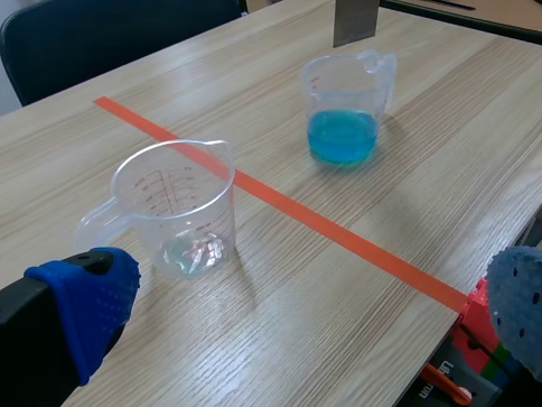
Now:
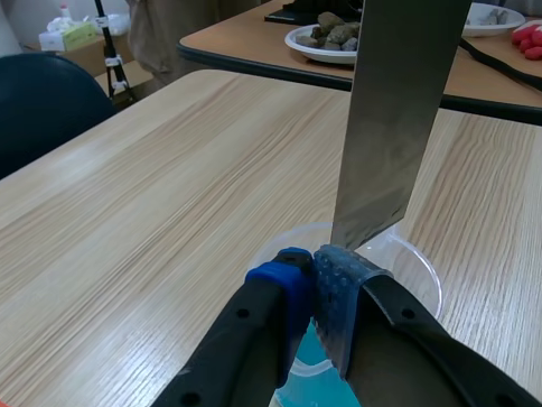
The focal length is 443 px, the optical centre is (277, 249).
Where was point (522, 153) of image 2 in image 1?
[525, 63]
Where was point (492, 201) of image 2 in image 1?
[483, 86]
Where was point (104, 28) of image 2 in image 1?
out of view
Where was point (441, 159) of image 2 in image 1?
[461, 61]
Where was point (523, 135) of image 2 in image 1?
[535, 53]
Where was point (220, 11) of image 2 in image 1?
out of view
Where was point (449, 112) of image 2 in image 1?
[485, 34]
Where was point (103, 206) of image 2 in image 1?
[230, 65]
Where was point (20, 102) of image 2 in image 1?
out of view
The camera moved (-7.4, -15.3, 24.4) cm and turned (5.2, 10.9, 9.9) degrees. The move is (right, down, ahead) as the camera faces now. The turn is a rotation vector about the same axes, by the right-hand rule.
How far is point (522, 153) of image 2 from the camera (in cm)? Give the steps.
Match in image 1: (525, 63)
Lens distortion: small
Corrected for the turn = (525, 63) rotated by (-5.2, -10.9, -9.9) degrees = (390, 92)
Parallax in x = 390 - 522 = -132 px
Pixels from centre = 390 - 277 = 113 px
Depth = (focal length * move right - pixels from centre * move ahead) / parallax = (443 * (-7.4) - 113 * 24.4) / (-132) = (-3278.2 - 2757.2) / (-132) = -6035.4 / (-132) = 45.7 cm
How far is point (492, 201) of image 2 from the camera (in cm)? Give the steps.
Match in image 1: (483, 86)
Lens distortion: small
Corrected for the turn = (483, 86) rotated by (-5.2, -10.9, -9.9) degrees = (359, 115)
Parallax in x = 359 - 492 = -133 px
Pixels from centre = 359 - 277 = 82 px
Depth = (focal length * move right - pixels from centre * move ahead) / parallax = (443 * (-7.4) - 82 * 24.4) / (-133) = (-3278.2 - 2000.8) / (-133) = -5279 / (-133) = 39.7 cm
